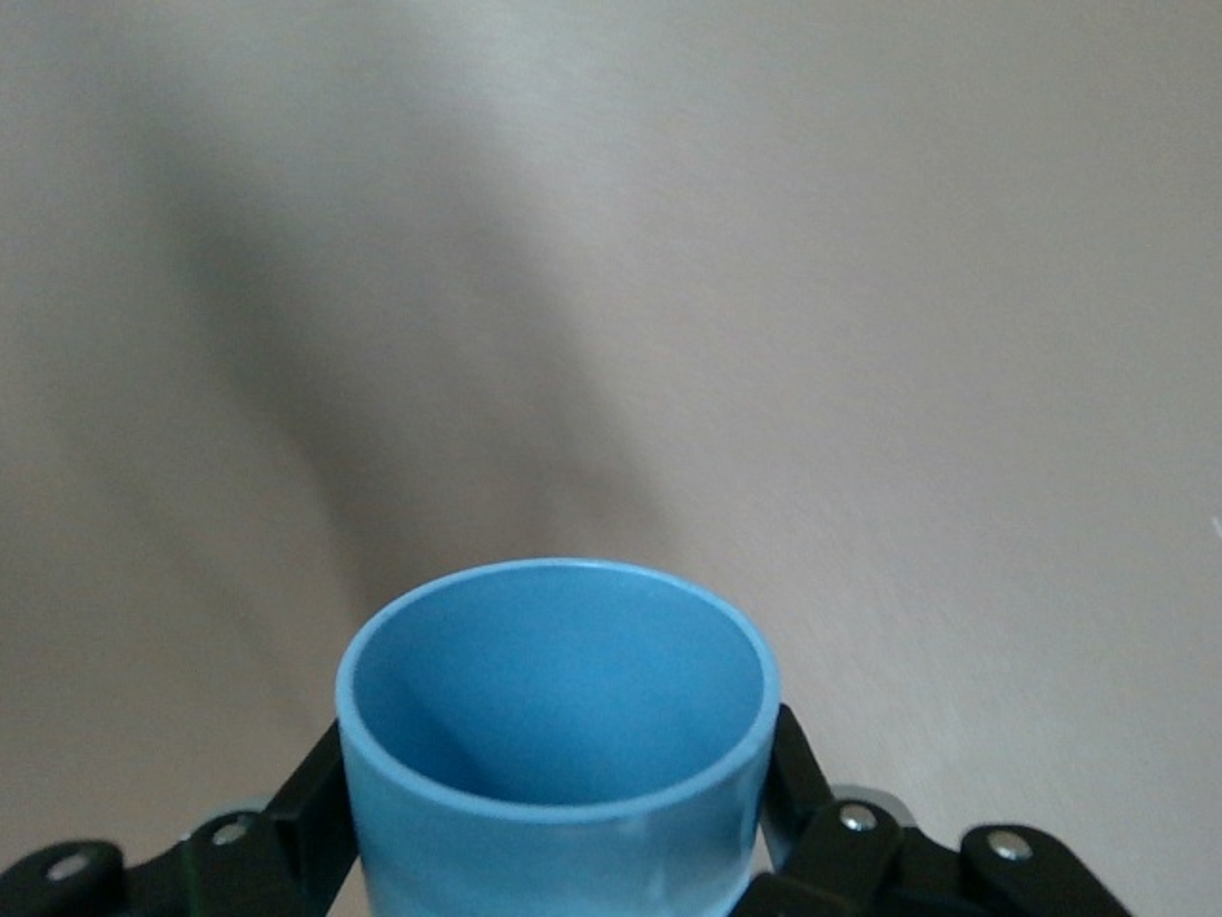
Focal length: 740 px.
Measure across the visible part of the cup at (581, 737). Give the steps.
Physical size: about 6.7 cm
Endpoints: (342, 737), (770, 737)
Size in pixels = 770 - 342 = 428 px
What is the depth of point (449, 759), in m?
0.156
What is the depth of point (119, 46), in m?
0.262
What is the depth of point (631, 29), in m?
0.253
